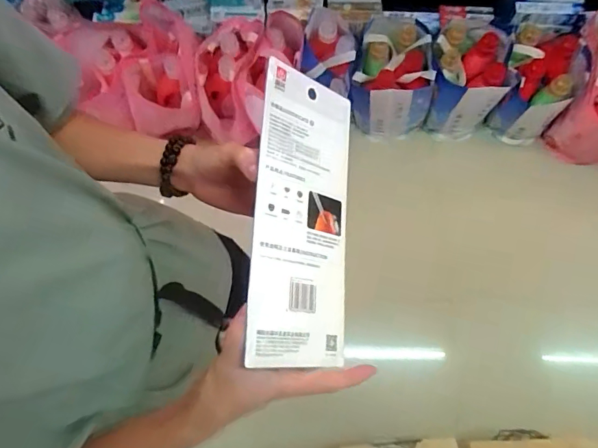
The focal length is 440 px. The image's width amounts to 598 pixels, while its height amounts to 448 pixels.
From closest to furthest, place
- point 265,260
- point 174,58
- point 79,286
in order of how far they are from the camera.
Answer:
point 79,286, point 265,260, point 174,58

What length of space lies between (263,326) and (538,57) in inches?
59.52

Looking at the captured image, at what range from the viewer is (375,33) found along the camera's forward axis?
4.948 ft

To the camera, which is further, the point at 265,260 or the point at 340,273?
the point at 340,273

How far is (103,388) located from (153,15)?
145.0 cm

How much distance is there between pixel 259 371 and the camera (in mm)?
372

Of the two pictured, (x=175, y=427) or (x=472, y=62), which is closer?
(x=175, y=427)

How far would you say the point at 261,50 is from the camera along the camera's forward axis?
4.701 ft

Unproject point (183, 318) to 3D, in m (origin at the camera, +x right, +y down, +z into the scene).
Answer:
(-0.144, 0.118, 0.552)

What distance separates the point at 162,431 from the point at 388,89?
1.290 meters

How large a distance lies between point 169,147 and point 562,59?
5.176 feet

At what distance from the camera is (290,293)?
15.54 inches

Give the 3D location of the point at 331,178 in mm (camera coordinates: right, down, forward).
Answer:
(34, -47, 458)

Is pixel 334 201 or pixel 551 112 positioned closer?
pixel 334 201

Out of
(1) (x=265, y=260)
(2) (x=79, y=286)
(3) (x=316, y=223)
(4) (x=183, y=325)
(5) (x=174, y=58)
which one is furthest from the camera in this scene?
(5) (x=174, y=58)

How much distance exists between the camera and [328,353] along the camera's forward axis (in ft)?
1.365

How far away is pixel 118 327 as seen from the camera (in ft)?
1.301

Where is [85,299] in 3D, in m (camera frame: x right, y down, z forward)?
(-0.166, 0.059, 0.343)

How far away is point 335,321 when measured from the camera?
430 millimetres

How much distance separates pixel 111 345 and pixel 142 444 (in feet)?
0.298

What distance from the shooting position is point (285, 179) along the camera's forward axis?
1.352 feet

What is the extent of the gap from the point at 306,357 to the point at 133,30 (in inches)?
60.16

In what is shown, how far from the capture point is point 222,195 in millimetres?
473
